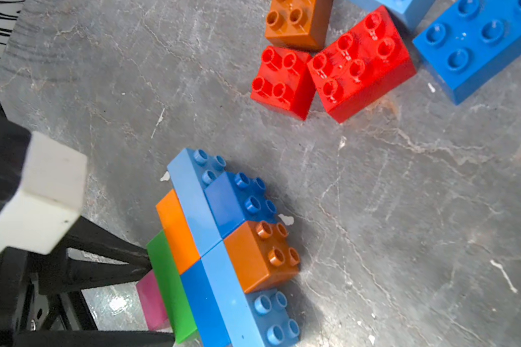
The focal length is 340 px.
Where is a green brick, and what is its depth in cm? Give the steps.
Position in the image: (161, 259)
Opposite edges: (155, 237), (187, 338)
Apparent span = sqrt((187 - 155)**2 + (338 - 237)**2) = 106 px
Real span ~ 6.4 cm
Depth = focal length * real span / apparent span = 340 * 6.4 / 106 = 20.5 cm
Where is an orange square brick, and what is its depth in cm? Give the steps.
Position in the image: (299, 13)
Opposite edges: (270, 6), (329, 17)
Apparent span = sqrt((329 - 270)**2 + (17 - 6)**2) = 60 px
Real span ~ 3.6 cm
Depth = focal length * real span / apparent span = 340 * 3.6 / 60 = 20.4 cm
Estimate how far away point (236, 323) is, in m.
0.177
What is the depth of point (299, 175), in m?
0.206
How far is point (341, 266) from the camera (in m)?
0.187
